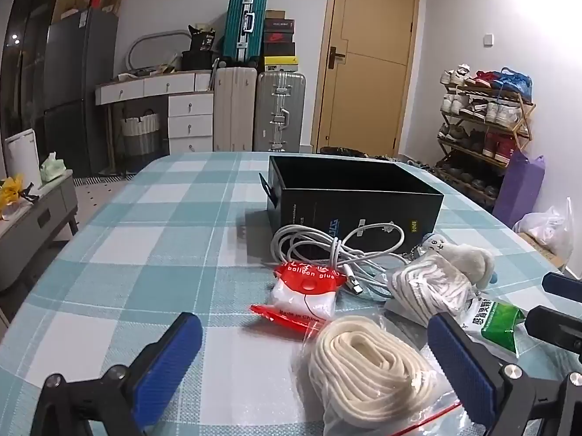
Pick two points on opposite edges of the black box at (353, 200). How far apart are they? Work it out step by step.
Real size ≈ 19.4 cm
Opposite edges: (264, 186), (437, 214)
Apparent size = √((437 − 264)² + (214 − 186)²) = 175 px
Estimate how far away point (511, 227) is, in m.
1.220
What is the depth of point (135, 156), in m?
1.644
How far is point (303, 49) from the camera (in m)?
1.932
